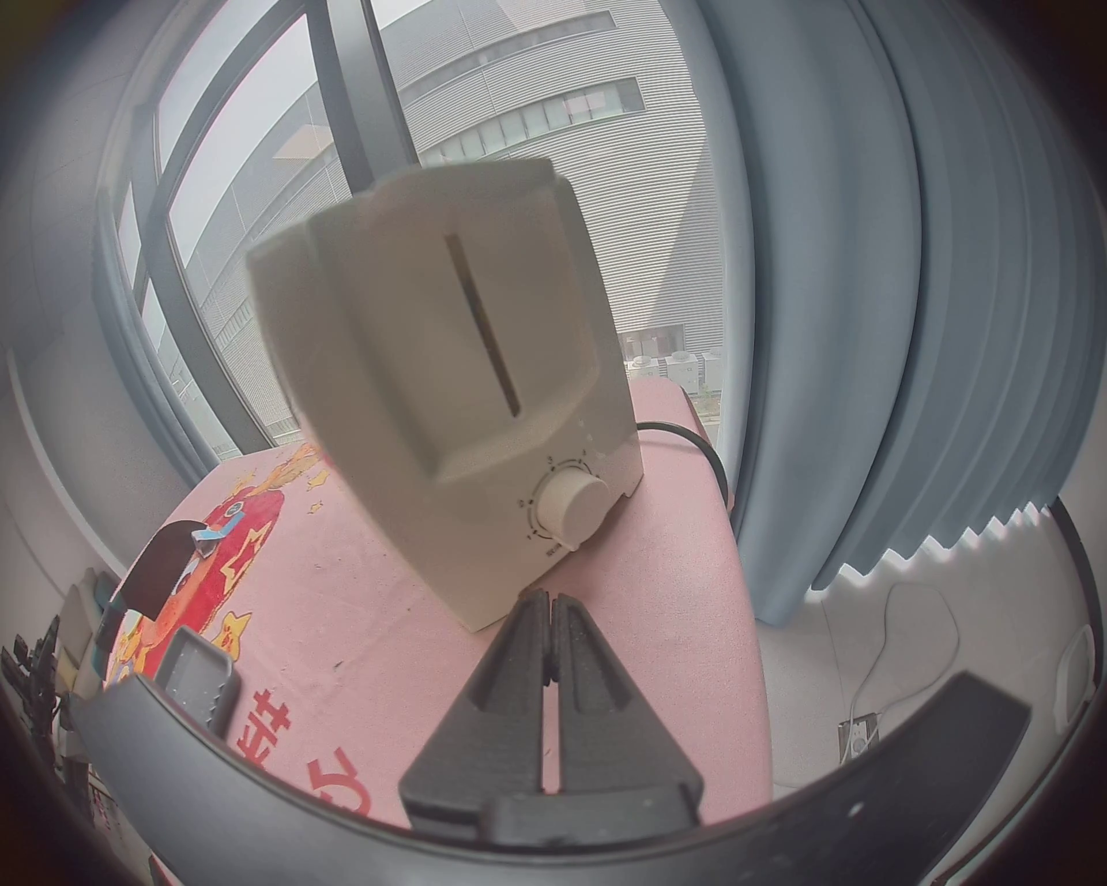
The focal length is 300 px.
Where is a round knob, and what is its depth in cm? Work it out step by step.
Location: (569, 507)
Endpoints: (548, 533), (595, 476)
Size in pixels = √((595 - 548)² + (533 - 476)²) = 74 px
Physical size ≈ 2.7 cm
Depth = focal length × physical size / size in pixels = 300 × 2.7 / 74 = 10.9 cm
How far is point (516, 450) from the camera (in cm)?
10.1
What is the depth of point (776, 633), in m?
0.609
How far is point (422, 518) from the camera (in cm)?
8.4
